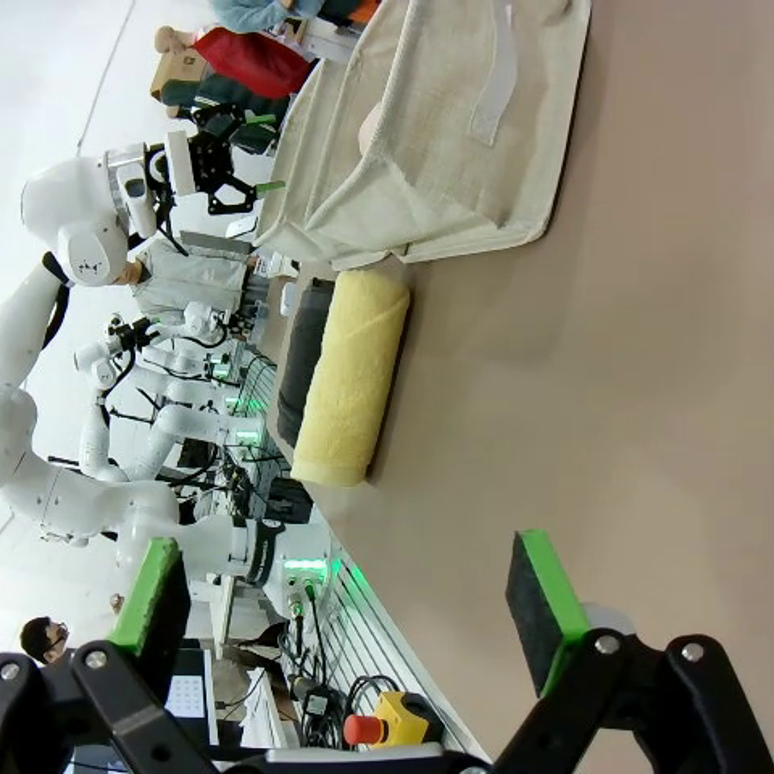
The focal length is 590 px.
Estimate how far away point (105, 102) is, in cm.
397.2
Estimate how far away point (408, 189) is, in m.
0.35
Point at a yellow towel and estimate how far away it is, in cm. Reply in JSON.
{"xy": [349, 387], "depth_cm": 55.6}
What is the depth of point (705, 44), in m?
0.24
